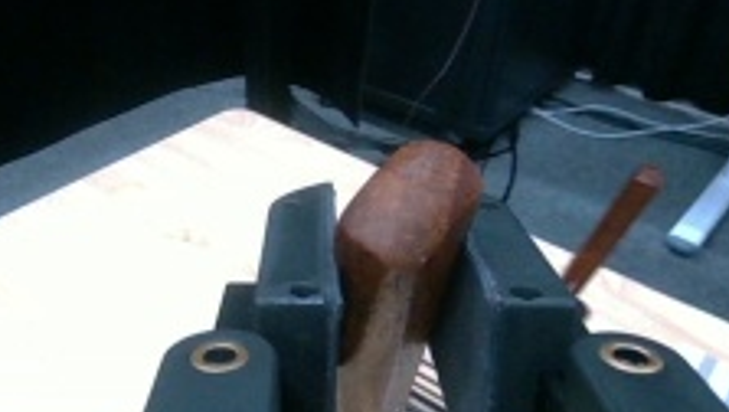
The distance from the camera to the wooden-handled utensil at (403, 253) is 3.3 inches.
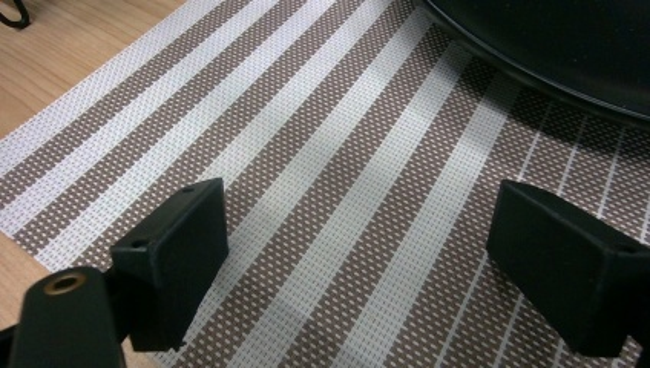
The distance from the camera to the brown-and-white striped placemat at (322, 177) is 4.4 inches.
